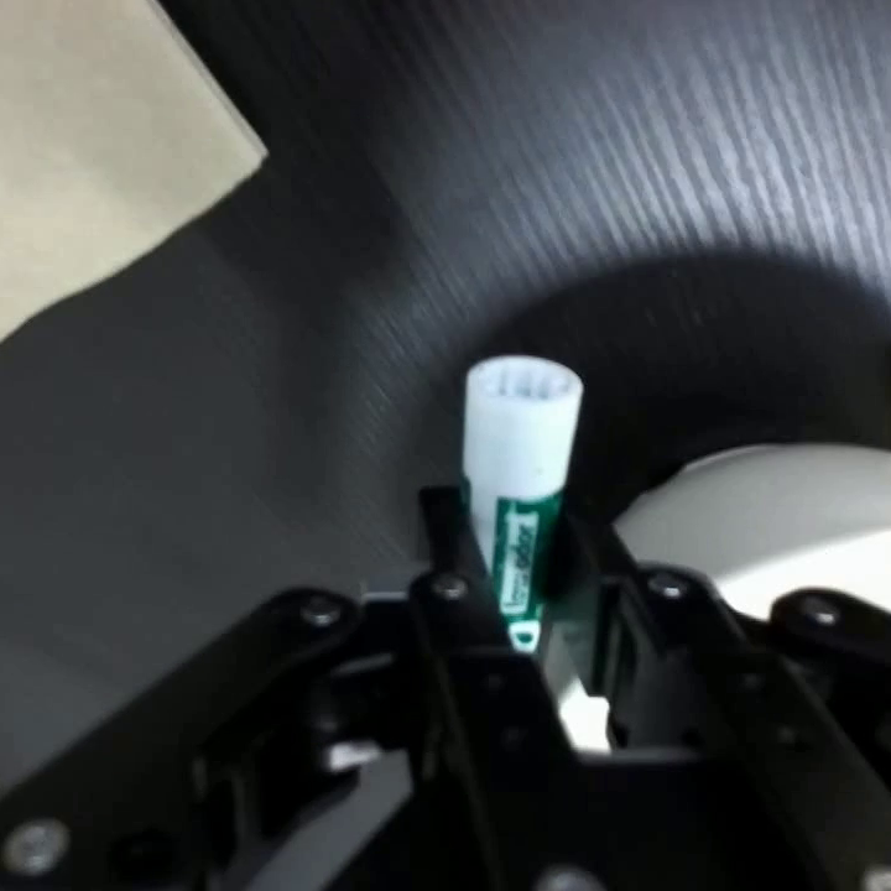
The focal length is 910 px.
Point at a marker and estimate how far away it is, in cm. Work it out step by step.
Pixel: (525, 391)
Edges: (464, 493), (559, 509)
Apparent size = sqrt((559 - 464)**2 + (509 - 493)**2) = 96 px
Actual size ~ 1.6 cm
Distance from the camera = focal length * actual size / apparent size = 910 * 1.6 / 96 = 15.2 cm
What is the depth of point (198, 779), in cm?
9.2
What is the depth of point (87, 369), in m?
0.21
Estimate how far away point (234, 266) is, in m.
0.19
